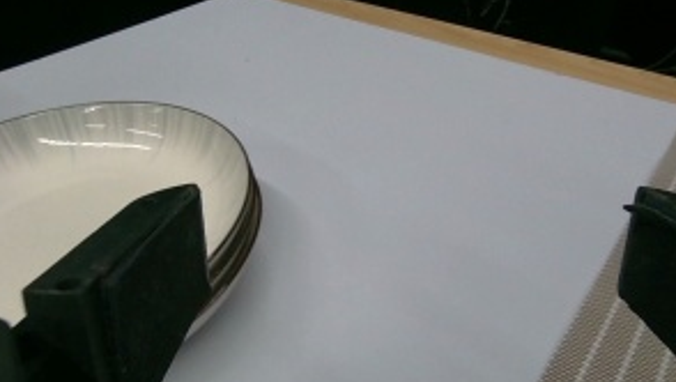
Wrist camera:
[request] How far does the point at (277, 321) sit from the point at (578, 26), in metres? Round it. Number only.
[reply] 1.70
[request] Which is nearest the camera out of the point at (74, 378) and the point at (187, 212)?
[reply] point at (74, 378)
[request] What's the range from the camera to the point at (277, 321), in metres? Round it. Number only.
[reply] 0.23
[request] Say the depth of the point at (260, 247). I need it in metres. Round it. Number only.
[reply] 0.27
[request] Estimate depth: the point at (247, 120). I need it in metres. Round it. Number only.
[reply] 0.37
[request] What's the depth to the point at (578, 26), in metres? Round it. Number only.
[reply] 1.59
